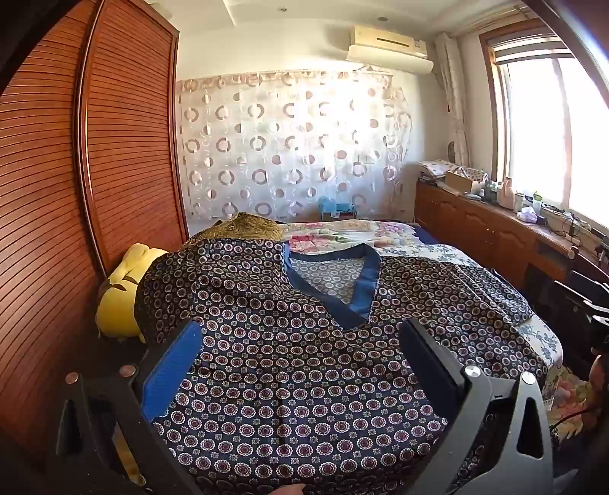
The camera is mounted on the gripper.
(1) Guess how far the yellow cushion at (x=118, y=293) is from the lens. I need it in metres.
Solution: 0.54 m
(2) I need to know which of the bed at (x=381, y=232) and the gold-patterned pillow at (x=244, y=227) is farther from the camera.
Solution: The bed
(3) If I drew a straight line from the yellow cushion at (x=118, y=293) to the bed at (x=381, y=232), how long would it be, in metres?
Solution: 1.42 m
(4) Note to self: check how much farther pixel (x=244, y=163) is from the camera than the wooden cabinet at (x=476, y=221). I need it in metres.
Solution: 0.68 m
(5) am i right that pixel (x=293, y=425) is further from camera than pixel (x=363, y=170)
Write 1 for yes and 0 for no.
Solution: 0
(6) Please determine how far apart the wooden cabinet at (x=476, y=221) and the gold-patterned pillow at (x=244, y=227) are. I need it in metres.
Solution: 1.67 m
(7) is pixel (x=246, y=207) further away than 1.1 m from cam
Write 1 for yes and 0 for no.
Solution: 1
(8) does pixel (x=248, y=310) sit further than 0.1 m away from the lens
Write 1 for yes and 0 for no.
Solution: 1
